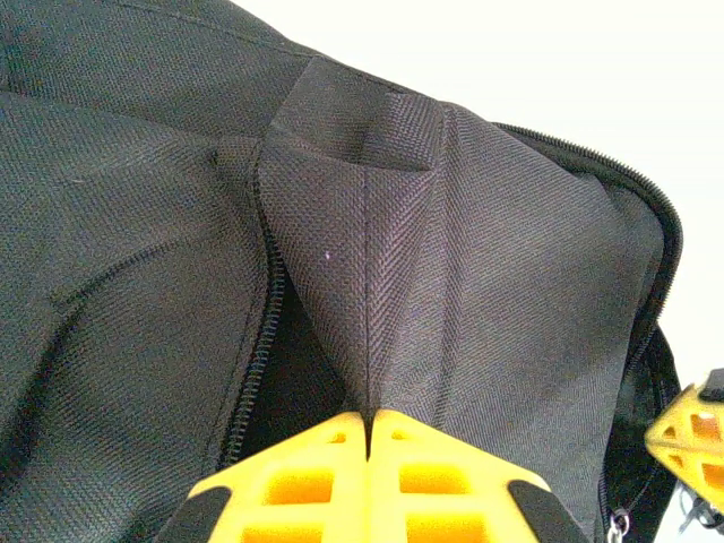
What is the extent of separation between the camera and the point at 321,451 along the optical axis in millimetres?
74

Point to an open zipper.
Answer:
(261, 341)

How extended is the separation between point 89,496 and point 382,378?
0.068 m

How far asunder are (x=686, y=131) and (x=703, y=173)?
4.3 cm

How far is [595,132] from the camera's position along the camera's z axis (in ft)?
1.243

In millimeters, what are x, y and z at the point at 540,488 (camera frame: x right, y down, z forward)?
(25, 31, 63)

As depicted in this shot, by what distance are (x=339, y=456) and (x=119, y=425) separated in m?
0.059

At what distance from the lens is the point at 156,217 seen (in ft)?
0.374

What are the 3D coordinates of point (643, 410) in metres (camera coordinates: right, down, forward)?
(0.149, 0.075, 0.235)

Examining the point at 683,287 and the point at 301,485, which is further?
the point at 683,287

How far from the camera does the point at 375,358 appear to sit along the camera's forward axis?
96 millimetres

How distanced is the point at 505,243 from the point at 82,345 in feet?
0.408

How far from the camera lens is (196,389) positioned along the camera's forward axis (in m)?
0.107

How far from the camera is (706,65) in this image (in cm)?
43.4

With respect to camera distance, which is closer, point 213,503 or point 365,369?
point 213,503

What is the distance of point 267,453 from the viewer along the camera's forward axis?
74 millimetres

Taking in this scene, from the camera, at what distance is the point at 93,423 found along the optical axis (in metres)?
0.100

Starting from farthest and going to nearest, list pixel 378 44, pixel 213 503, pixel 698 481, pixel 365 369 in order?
pixel 378 44 → pixel 698 481 → pixel 365 369 → pixel 213 503

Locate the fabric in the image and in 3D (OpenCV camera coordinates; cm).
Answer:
(368, 283), at (0.1, 0.3, 9.9)
